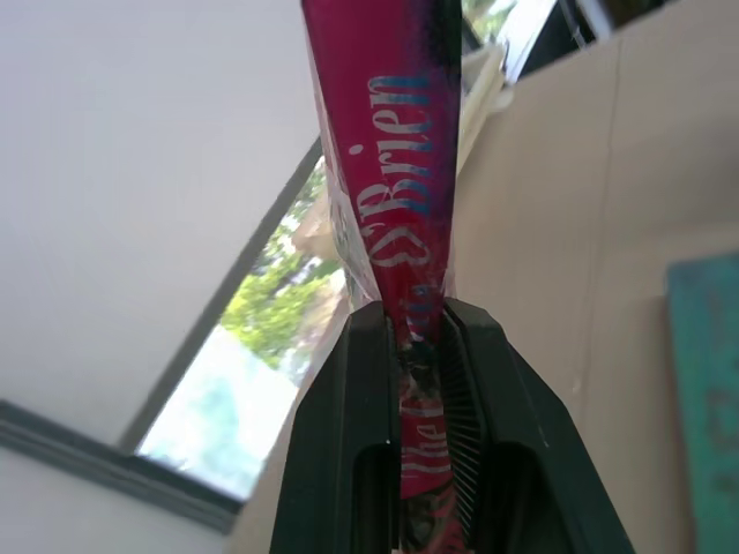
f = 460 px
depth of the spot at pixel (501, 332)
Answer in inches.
3.0

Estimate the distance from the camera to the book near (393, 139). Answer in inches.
3.1

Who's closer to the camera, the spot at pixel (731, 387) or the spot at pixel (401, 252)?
spot at pixel (401, 252)

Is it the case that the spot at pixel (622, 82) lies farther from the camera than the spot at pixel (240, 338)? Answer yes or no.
No.

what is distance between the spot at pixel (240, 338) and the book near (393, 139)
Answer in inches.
30.8

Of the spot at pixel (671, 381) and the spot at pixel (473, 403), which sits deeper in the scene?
spot at pixel (671, 381)

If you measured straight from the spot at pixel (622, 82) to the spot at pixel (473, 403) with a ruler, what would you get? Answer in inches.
24.2

